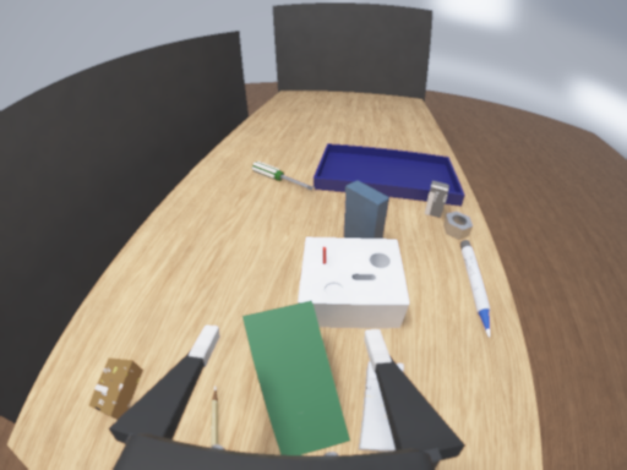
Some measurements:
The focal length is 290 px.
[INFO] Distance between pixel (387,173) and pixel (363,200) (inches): 9
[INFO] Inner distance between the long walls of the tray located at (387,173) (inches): 5
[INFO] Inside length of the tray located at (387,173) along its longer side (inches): 10
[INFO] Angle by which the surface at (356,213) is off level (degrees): 90
